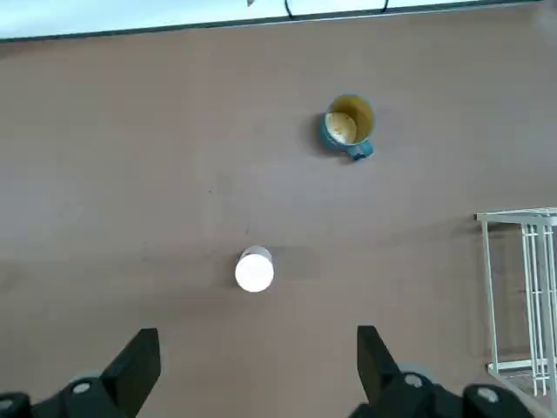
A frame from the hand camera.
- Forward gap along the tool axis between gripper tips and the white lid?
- 34.6 centimetres.
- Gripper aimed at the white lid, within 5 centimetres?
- No.
